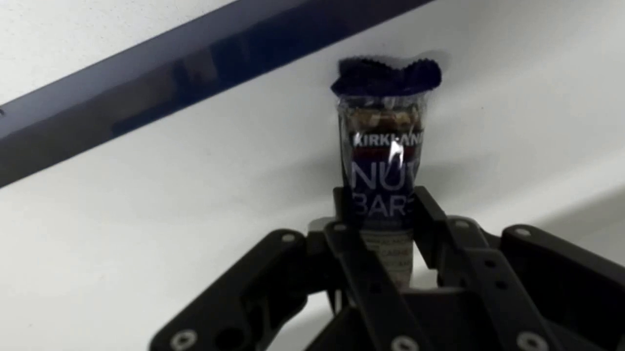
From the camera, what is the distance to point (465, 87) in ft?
0.55

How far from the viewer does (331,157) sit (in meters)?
0.18

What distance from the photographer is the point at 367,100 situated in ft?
0.45

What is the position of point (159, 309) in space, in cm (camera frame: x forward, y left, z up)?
(23.0, 10.0, -8.9)

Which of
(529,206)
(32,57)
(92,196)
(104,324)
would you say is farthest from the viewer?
(32,57)

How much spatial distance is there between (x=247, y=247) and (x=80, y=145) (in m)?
0.10

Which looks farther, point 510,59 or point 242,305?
point 510,59

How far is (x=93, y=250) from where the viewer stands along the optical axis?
0.17m

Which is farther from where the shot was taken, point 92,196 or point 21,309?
point 21,309

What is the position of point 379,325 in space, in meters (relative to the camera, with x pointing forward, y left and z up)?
(0.074, -0.013, -0.032)

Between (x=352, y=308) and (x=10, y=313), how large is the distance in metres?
0.21

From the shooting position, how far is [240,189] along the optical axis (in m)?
0.17

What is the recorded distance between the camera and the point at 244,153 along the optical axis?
0.16 m

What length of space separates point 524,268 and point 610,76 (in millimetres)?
146

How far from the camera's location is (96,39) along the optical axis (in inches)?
27.83

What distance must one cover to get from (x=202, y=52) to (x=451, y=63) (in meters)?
0.11

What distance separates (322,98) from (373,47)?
0.03 metres

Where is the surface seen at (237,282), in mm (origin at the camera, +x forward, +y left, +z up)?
(98, 22, -31)

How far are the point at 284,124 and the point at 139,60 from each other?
78 mm

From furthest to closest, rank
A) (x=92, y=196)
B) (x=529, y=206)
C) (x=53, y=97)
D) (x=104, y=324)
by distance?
(x=529, y=206) → (x=104, y=324) → (x=53, y=97) → (x=92, y=196)

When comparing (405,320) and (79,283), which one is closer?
(405,320)

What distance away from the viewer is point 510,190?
256 mm

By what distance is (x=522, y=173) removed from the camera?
24.2cm
